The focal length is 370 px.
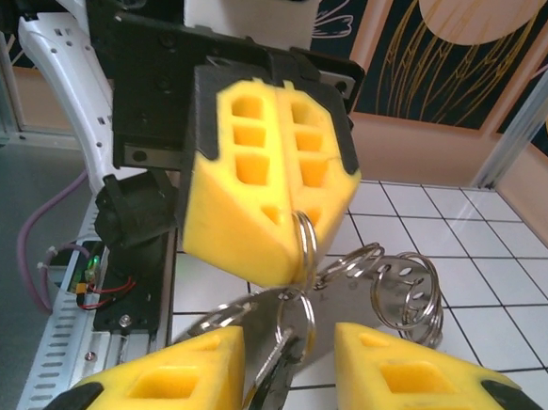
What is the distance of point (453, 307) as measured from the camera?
1.810ft

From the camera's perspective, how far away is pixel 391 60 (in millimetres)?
687

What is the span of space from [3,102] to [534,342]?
914 millimetres

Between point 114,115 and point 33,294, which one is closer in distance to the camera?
point 114,115

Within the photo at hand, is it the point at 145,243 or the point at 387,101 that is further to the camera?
the point at 387,101

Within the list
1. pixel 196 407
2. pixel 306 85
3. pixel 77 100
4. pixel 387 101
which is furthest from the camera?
pixel 387 101

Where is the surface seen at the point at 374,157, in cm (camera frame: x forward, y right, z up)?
(81.5, 22.1, 10.5)

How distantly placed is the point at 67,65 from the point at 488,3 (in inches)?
26.60

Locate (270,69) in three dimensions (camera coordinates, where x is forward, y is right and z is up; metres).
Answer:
(0.131, -0.001, 0.048)

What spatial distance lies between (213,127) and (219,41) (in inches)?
1.74

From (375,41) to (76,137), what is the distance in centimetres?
51.9

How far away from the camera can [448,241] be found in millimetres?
669

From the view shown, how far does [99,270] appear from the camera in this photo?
47.2 centimetres

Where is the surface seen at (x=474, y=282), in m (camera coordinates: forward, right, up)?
(0.599, 0.328, -0.127)

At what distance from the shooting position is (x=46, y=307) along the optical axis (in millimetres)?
426

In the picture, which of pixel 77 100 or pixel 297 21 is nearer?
pixel 297 21

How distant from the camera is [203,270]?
1.680ft

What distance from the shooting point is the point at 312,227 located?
0.097m

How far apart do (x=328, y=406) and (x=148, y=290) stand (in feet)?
0.829

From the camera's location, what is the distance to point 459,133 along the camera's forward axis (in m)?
0.814

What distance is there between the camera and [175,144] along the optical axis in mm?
158

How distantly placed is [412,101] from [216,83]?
722 mm

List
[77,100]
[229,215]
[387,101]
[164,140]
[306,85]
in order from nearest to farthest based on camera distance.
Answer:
[229,215]
[306,85]
[164,140]
[77,100]
[387,101]
